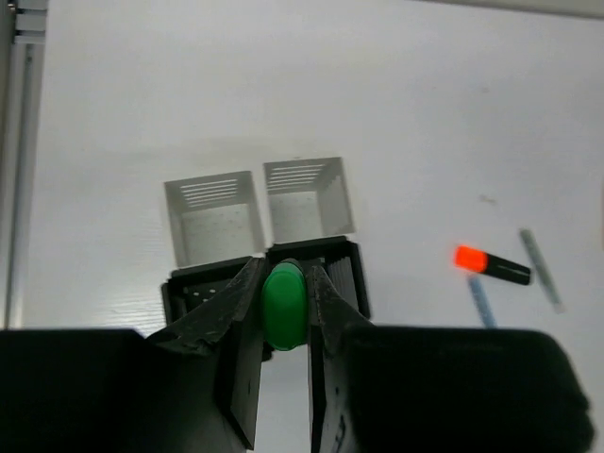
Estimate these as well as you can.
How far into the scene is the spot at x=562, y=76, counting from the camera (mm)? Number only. 569
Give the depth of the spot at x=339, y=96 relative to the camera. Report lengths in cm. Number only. 48.4
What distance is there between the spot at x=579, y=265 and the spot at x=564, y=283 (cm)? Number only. 3.8
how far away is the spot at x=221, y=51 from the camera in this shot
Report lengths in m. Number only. 0.465
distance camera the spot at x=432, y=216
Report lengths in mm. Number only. 473
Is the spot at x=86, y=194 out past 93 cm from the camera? no
